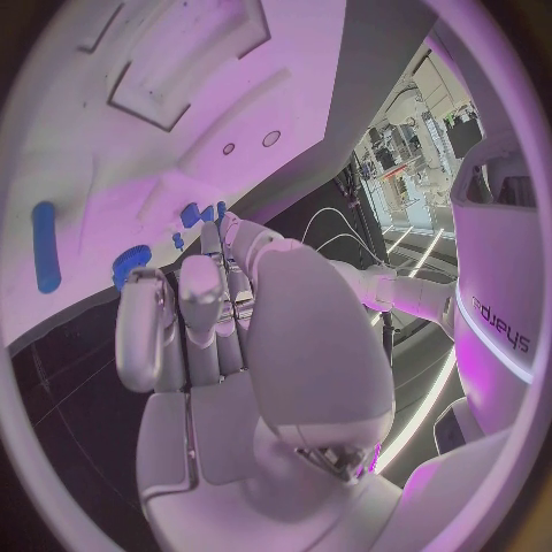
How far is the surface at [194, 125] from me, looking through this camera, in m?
0.085 m

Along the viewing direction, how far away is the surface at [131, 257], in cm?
16.0 cm

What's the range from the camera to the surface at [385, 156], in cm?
239.1 cm

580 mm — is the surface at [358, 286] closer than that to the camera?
Yes

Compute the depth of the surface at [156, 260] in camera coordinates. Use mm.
264 mm

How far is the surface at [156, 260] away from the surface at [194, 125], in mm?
256 mm

